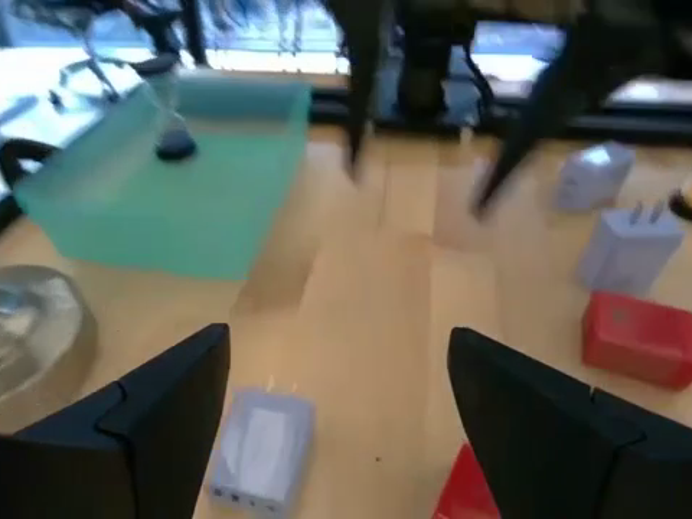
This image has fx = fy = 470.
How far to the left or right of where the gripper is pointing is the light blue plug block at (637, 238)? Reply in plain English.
The left/right gap between the gripper fingers and the light blue plug block at (637, 238) measures 21 cm right.
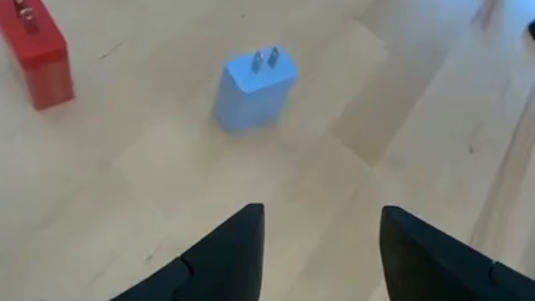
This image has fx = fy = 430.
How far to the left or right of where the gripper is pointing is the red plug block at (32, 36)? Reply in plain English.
The left/right gap between the gripper fingers and the red plug block at (32, 36) measures 15 cm left.
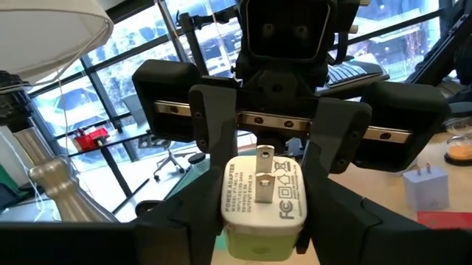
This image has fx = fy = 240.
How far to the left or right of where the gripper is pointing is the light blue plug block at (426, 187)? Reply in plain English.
The left/right gap between the gripper fingers and the light blue plug block at (426, 187) measures 25 cm right.
